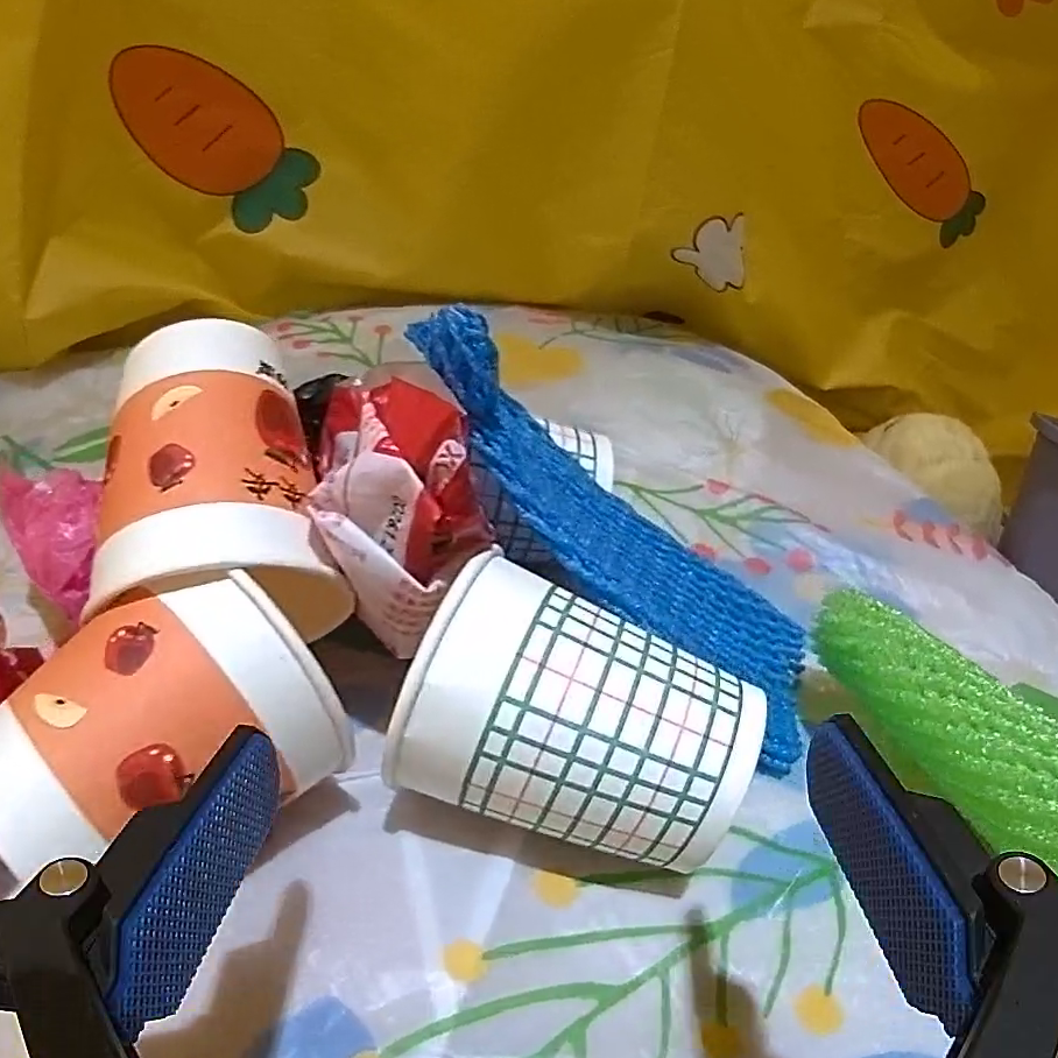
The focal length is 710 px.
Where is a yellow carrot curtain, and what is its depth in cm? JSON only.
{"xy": [552, 91], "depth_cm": 35.3}
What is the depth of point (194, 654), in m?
0.131
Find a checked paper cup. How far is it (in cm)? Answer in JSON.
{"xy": [599, 719], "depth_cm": 14.6}
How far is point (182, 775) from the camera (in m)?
0.123
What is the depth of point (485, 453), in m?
0.188
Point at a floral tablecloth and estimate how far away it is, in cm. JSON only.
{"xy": [552, 1022], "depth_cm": 13.1}
